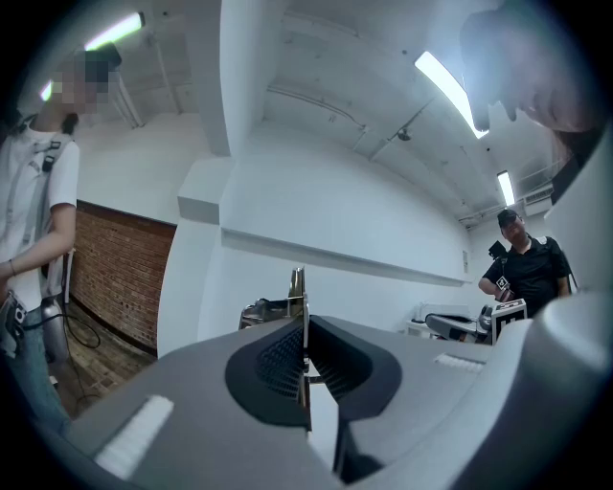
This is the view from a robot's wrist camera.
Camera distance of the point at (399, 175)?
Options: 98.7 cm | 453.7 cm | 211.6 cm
211.6 cm
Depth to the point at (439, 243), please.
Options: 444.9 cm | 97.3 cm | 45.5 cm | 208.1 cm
208.1 cm
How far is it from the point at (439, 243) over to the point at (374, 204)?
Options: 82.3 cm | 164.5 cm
164.5 cm
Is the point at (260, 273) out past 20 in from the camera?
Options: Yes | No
Yes
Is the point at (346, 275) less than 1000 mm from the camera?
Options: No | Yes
No
